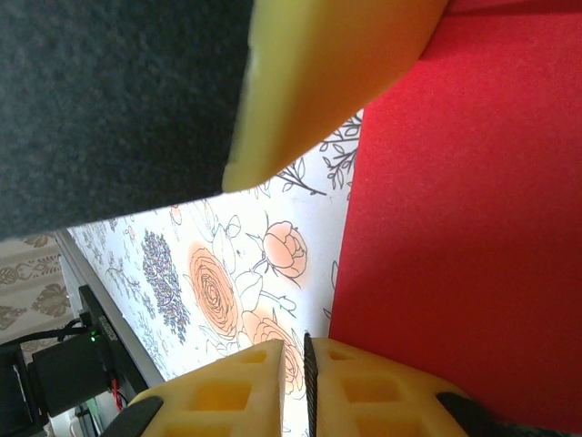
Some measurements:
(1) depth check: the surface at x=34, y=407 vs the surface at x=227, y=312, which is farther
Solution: The surface at x=34, y=407.
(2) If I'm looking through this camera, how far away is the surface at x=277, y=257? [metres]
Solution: 0.10 metres.
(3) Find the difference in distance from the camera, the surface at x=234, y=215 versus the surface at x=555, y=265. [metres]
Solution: 0.07 metres.
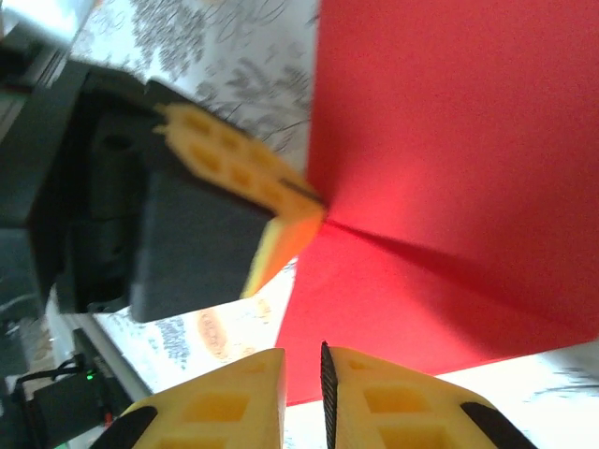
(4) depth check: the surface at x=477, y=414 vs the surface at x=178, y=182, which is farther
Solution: The surface at x=178, y=182.
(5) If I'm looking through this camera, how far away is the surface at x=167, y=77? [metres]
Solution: 0.20 metres.
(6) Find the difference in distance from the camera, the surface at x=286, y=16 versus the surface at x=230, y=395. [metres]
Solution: 0.06 metres.
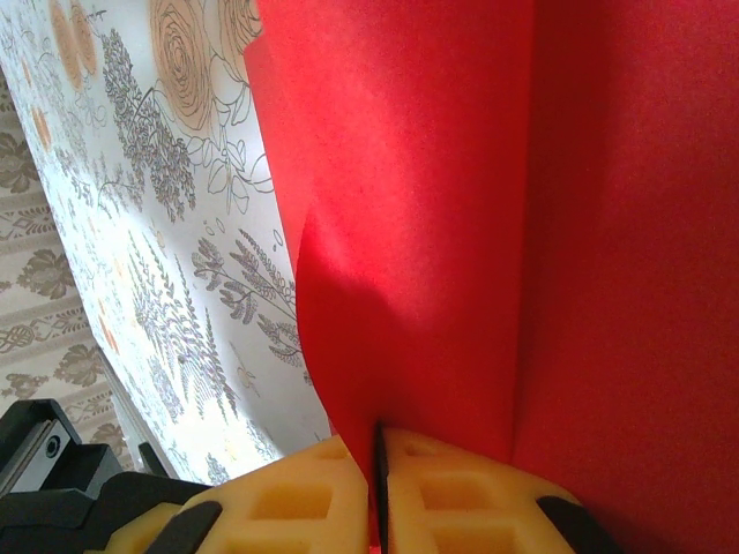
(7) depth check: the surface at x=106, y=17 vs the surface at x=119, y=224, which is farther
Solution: The surface at x=119, y=224.
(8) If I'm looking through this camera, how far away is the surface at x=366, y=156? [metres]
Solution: 0.07 metres.
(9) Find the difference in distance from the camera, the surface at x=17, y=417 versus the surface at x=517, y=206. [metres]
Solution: 0.07 metres.
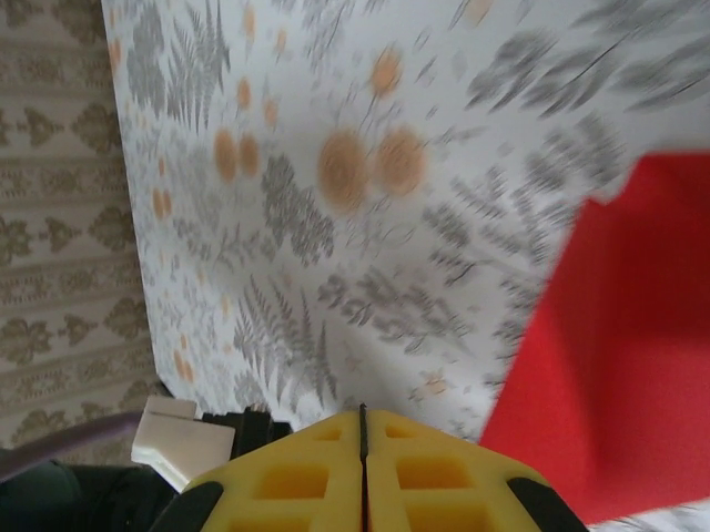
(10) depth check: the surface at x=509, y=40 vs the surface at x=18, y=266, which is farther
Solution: The surface at x=18, y=266.
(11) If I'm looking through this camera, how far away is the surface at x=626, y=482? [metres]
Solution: 0.13 metres.
